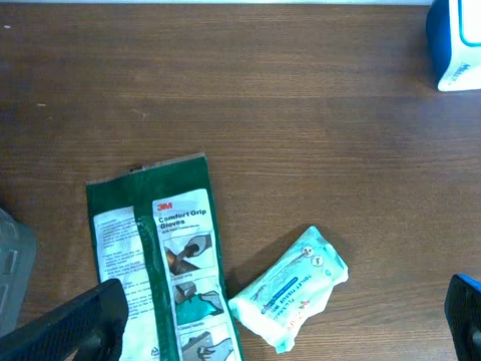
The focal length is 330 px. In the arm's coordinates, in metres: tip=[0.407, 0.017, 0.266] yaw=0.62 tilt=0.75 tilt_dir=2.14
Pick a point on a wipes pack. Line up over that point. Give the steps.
Wipes pack: pixel (286, 296)
Where the gripper would land: (276, 283)
Gap right in the image ≈ 0.010 m
Gap up in the image ≈ -0.012 m
Image right, in the arm's axes = (cos(yaw), sin(yaw)) = (cos(0.62), sin(0.62)) = (0.814, 0.581)
Image up, in the arm's axes = (-sin(yaw), cos(yaw)) = (-0.581, 0.814)
Move = gap right × image right + gap up × image up = 0.010 × (0.814, 0.581) + (-0.012) × (-0.581, 0.814) = (0.015, -0.004) m
Goal = tip + move = (0.407, 0.017) + (0.015, -0.004) = (0.422, 0.013) m
Length of the move = √(0.015² + (-0.004)²) = 0.016 m
Already lined up (within 0.02 m)? 0.016 < 0.02, so yes
